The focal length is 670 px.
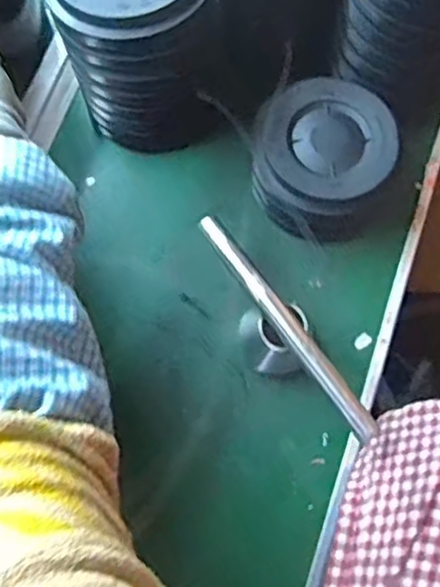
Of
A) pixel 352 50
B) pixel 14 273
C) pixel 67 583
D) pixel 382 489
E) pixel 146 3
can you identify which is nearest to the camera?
pixel 67 583

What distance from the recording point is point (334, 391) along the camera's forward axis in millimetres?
499

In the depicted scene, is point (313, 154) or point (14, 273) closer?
point (14, 273)

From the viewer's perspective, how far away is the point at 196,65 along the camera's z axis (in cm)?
54.6

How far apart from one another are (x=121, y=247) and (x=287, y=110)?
180mm

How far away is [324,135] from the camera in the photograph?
1.787 ft

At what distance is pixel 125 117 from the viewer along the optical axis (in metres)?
0.557

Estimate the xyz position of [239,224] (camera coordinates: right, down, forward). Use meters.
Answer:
(0.017, -0.060, 0.578)

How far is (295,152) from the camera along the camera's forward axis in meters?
0.542

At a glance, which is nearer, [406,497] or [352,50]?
[406,497]

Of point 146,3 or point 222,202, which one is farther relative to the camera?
point 222,202

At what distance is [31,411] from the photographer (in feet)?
1.084

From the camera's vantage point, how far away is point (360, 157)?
542mm

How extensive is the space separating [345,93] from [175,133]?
0.147 metres

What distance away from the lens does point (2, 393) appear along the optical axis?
1.058 feet

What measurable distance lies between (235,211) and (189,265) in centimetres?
6.2

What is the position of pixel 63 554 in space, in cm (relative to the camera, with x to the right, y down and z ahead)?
(-5.9, 9.9, 26.0)

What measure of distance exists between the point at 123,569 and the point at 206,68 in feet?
1.340

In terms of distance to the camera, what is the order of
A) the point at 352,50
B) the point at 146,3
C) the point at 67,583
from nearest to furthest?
the point at 67,583
the point at 146,3
the point at 352,50

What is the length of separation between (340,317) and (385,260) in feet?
0.215

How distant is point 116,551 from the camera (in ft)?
0.907

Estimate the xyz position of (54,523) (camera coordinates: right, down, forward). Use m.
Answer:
(-0.067, 0.093, 0.278)

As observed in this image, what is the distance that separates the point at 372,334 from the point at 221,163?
0.196 metres
